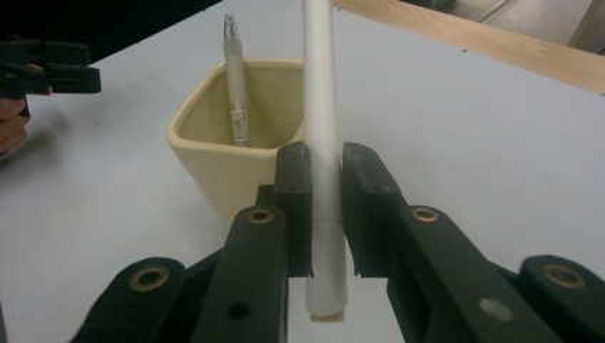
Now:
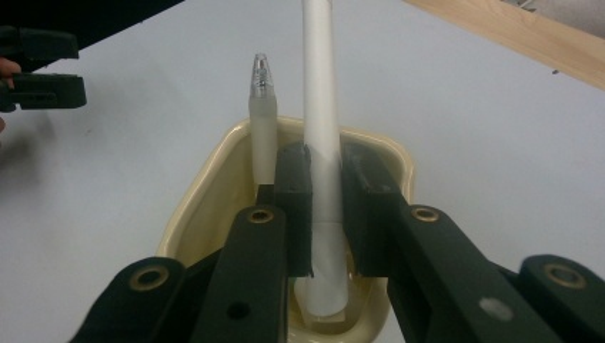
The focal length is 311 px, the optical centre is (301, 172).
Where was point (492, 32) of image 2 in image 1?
[425, 30]
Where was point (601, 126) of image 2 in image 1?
[501, 83]
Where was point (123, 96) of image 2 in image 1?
[126, 96]
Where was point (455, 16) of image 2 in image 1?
[396, 21]
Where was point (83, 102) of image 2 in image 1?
[99, 89]
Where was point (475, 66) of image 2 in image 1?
[409, 51]
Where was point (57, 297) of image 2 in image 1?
[78, 238]
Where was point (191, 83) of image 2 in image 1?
[183, 82]
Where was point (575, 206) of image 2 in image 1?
[482, 135]
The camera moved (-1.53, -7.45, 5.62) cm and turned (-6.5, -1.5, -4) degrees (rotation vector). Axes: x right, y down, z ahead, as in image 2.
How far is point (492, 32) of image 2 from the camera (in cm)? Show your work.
In image 1: (425, 30)
Lens distortion: small
Corrected for the turn = (425, 30) rotated by (6.5, 1.5, 4) degrees = (454, -7)
Shift in y = -7 - 32 = -39 px
Pixels from centre = -7 - 172 = -179 px
Depth = (focal length * move down - pixels from centre * move ahead) / shift = (311 * (-7.45) - (-179) * 5.62) / (-39) = (-2316.95 - (-1005.98)) / (-39) = -1310.97 / (-39) = 33.6 cm
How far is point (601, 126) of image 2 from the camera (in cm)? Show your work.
In image 1: (501, 83)
Lens distortion: small
Corrected for the turn = (501, 83) rotated by (6.5, 1.5, 4) degrees = (528, 57)
Shift in x = 528 - 601 = -73 px
Pixels from centre = 528 - 301 = 227 px
Depth = (focal length * move right - pixels from centre * move ahead) / shift = (311 * (-1.53) - 227 * 5.62) / (-73) = (-475.83 - 1275.74) / (-73) = -1751.57 / (-73) = 24.0 cm
